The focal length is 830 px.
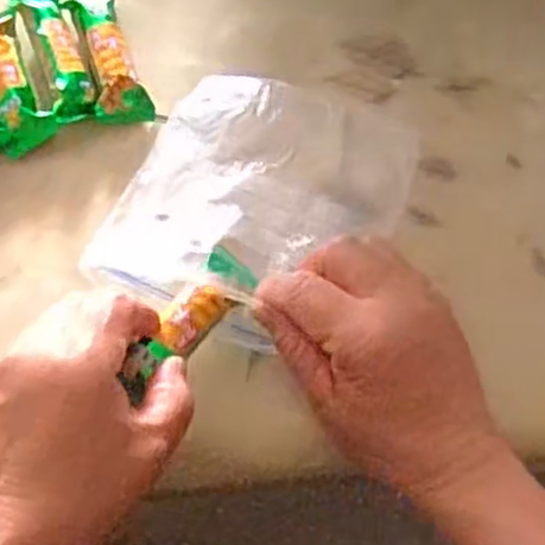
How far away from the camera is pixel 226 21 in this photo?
1.604 feet

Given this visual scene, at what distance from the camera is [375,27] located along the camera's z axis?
1.601ft

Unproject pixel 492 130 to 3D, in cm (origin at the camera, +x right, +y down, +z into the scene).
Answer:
(12.0, -7.8, 45.2)

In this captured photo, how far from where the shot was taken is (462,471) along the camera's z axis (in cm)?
35.7

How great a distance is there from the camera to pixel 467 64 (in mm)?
468

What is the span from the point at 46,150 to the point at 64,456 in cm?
19.2

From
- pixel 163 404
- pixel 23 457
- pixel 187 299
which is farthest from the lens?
pixel 187 299

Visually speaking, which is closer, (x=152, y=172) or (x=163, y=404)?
(x=163, y=404)

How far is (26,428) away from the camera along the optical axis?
0.311m

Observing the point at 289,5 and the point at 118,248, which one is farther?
the point at 289,5

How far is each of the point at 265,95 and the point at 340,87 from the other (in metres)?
0.048

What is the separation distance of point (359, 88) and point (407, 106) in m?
0.029

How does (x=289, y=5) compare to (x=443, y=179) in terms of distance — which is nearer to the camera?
(x=443, y=179)

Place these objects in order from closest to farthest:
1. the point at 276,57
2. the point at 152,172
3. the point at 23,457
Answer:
the point at 23,457, the point at 152,172, the point at 276,57

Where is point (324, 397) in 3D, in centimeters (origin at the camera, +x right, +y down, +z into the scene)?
(2.3, 5.5, 37.3)

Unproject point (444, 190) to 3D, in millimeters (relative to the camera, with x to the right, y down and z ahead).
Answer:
(91, -44, 438)

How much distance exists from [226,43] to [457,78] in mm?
136

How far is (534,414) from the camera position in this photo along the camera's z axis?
1.391ft

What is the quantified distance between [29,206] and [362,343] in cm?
19.9

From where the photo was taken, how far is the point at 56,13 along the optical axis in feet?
1.509

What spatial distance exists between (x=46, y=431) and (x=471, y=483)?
0.577 ft

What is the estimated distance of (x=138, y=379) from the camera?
0.368 meters

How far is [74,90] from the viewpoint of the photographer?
440 mm
